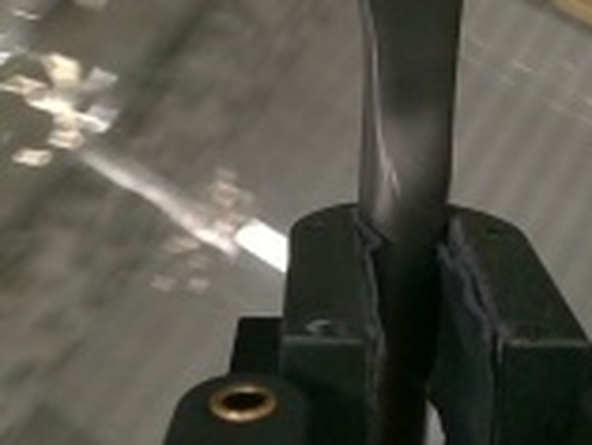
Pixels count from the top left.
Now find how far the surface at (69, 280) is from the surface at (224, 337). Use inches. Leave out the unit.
2.0
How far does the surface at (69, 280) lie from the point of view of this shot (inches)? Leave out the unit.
9.9
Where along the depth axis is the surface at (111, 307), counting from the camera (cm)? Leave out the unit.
24.8
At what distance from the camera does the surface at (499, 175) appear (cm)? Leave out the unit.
26.3
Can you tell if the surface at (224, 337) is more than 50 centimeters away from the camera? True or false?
false
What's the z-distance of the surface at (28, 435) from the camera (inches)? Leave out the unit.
9.3
